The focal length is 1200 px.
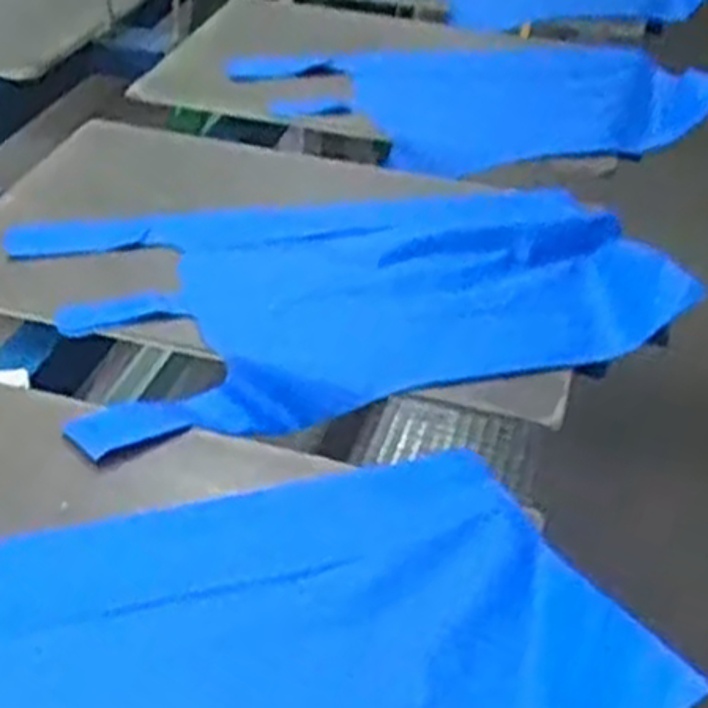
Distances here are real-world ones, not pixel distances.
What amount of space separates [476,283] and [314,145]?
0.522 m

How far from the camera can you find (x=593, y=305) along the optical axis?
112.5 centimetres

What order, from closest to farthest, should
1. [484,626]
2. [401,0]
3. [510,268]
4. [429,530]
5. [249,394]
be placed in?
[484,626]
[429,530]
[249,394]
[510,268]
[401,0]

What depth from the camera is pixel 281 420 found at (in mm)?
1002

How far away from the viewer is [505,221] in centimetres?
121.6

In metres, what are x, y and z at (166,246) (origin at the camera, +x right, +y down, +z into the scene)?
(-0.184, -0.105, 1.166)

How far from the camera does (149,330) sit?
1056 mm

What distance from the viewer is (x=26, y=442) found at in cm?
90.0

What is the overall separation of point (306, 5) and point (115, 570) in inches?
55.39

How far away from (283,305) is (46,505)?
34.0cm

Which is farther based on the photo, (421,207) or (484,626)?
(421,207)

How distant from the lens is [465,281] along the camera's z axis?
1.154 metres

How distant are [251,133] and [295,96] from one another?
76 millimetres

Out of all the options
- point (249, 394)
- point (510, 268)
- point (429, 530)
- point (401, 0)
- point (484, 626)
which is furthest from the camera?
point (401, 0)

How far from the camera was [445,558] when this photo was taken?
0.812 metres

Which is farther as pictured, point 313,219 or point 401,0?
point 401,0

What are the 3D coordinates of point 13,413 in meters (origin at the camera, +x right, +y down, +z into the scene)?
(-0.264, 0.047, 0.920)

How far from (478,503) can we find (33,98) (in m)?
0.938

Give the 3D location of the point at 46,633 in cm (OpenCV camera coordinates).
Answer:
(-19.6, 17.8, 76.5)

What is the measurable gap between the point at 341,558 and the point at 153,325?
1.111ft

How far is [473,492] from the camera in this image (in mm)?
883

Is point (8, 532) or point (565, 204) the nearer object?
point (8, 532)

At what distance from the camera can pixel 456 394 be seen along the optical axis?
1007mm
